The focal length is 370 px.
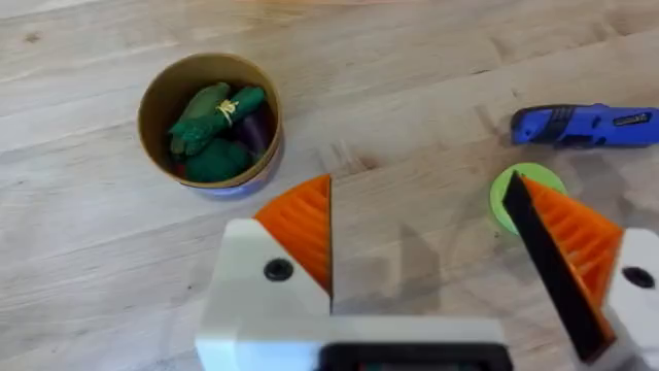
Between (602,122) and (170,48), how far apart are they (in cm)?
53.5

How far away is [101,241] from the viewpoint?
1.372 feet

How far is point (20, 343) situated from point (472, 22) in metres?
0.678

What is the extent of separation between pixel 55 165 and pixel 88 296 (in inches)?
6.32

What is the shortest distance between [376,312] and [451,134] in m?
0.246

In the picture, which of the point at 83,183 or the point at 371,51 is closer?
the point at 83,183

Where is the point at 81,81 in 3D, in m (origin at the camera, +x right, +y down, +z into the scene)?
(-0.309, -0.135, 0.473)

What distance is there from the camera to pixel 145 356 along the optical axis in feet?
1.278

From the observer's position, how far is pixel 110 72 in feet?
1.575

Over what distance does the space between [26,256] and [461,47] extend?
59.7 centimetres

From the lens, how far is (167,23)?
0.507 metres

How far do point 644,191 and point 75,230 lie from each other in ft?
2.266

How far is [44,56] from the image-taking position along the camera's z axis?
1.575 feet

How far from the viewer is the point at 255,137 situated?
0.416 m

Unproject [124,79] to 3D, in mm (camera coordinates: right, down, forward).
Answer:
(-258, -140, 479)

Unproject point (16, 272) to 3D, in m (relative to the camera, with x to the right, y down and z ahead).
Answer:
(-0.333, 0.089, 0.403)

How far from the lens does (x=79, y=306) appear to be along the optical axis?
1.306ft

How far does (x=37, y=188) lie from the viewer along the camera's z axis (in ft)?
1.414

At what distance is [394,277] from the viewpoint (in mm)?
429
